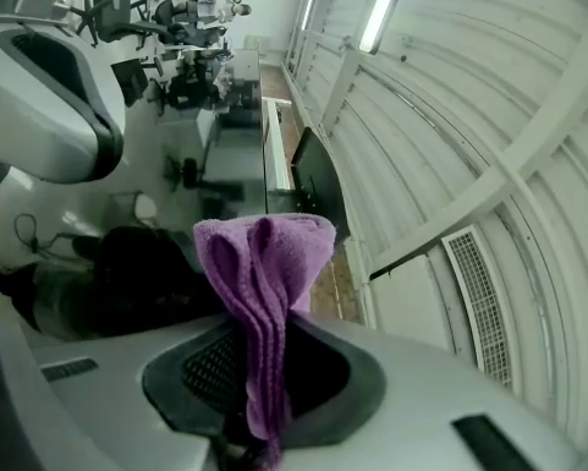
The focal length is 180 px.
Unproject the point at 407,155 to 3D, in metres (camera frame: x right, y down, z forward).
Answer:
(0.886, -0.587, 1.251)

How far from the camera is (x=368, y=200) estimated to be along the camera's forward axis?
1.715 metres

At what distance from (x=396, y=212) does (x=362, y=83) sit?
4.866 feet

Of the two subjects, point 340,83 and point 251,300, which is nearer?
point 251,300

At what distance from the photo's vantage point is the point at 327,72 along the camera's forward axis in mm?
2343

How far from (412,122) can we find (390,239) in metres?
0.925

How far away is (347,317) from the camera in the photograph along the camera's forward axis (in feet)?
3.943

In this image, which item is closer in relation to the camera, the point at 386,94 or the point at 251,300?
the point at 251,300

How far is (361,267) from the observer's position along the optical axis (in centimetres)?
126.8

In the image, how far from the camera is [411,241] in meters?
1.027

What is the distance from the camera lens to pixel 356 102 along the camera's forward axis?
70.08 inches

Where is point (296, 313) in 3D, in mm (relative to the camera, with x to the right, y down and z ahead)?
(2, 41, 93)

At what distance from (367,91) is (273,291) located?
2.285 meters

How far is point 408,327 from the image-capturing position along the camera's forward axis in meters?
0.870

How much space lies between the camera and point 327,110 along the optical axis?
6.871ft

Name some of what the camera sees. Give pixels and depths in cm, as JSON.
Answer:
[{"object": "folded cloth", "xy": [263, 269], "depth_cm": 9.0}]

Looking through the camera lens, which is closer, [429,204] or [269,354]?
[269,354]

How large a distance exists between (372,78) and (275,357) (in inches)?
90.90
